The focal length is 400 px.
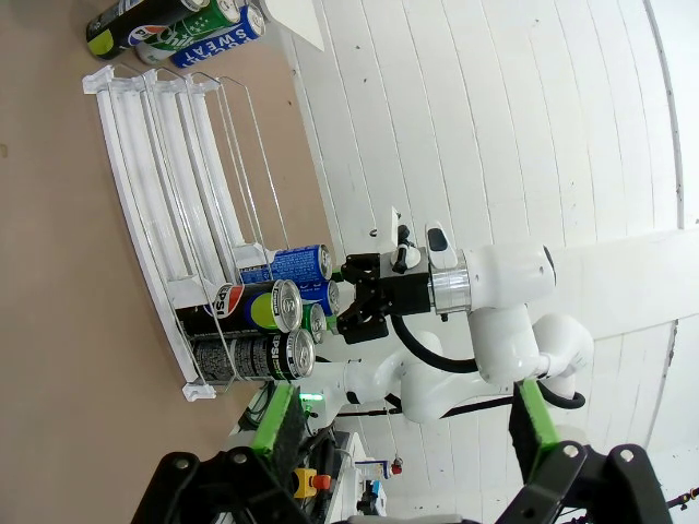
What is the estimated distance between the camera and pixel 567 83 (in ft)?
5.006

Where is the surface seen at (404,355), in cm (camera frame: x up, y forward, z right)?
(-22.6, 95.9, 14.1)

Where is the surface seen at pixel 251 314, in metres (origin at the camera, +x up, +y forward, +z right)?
(-0.050, 0.381, -0.095)

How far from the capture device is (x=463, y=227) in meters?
1.835

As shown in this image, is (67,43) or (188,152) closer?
(67,43)

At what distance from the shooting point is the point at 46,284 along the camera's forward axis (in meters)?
0.264

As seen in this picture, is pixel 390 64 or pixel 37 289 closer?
pixel 37 289

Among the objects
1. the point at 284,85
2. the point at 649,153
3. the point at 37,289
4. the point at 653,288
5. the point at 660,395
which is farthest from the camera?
the point at 660,395

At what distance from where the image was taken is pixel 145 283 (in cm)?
39.0

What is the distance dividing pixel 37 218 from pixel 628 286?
2.226 meters

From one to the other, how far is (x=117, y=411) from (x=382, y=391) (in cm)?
71.0

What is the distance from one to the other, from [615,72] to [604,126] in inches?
11.47

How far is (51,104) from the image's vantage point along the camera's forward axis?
273mm

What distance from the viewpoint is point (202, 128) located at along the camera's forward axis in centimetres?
51.8

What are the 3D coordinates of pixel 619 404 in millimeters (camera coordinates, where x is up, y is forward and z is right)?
(-858, 1910, 1666)

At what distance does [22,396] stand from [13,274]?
0.097 metres

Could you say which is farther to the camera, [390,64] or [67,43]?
[390,64]

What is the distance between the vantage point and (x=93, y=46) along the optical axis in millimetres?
310

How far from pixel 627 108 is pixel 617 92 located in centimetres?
9.4

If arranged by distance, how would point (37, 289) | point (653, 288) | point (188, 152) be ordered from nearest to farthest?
point (37, 289) < point (188, 152) < point (653, 288)

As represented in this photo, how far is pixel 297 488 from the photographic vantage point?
853 mm

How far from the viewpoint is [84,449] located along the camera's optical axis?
26.7 centimetres

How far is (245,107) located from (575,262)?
1706 mm
